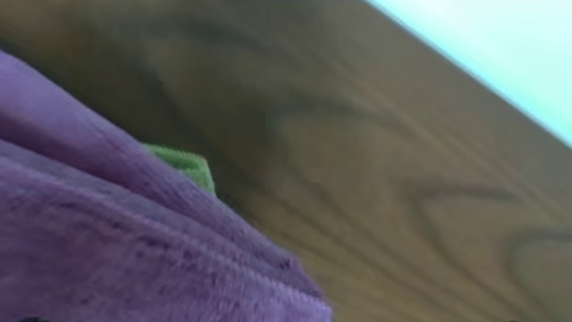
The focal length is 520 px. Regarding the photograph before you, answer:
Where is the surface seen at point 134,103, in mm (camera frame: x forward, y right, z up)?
(244, -72, 27)

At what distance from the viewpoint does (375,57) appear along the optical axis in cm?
32.5

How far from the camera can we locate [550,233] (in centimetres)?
38.9

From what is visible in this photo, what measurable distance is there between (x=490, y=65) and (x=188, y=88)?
226mm

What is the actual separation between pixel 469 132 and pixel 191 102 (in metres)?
0.201

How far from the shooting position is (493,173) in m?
0.365

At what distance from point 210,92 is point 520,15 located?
0.213 meters

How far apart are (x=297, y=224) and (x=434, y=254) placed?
102 mm

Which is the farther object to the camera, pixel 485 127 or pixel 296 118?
pixel 485 127

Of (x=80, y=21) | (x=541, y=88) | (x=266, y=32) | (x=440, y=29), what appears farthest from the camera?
(x=541, y=88)

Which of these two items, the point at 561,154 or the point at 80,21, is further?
the point at 561,154

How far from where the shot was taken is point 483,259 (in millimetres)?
349

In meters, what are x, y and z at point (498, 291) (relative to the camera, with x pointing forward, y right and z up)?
(0.352, 0.143, -0.088)

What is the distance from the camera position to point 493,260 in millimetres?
354

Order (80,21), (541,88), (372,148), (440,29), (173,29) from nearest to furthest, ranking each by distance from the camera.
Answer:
(80,21) → (173,29) → (372,148) → (440,29) → (541,88)

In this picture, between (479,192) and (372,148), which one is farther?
(479,192)

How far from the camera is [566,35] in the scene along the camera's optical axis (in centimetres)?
34.6

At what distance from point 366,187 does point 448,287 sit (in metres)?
0.088

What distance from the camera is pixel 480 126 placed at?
1.198 ft

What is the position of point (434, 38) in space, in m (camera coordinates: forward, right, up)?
(0.352, 0.100, 0.083)

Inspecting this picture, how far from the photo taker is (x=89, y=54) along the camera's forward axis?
237mm

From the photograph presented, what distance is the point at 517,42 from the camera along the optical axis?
14.08 inches
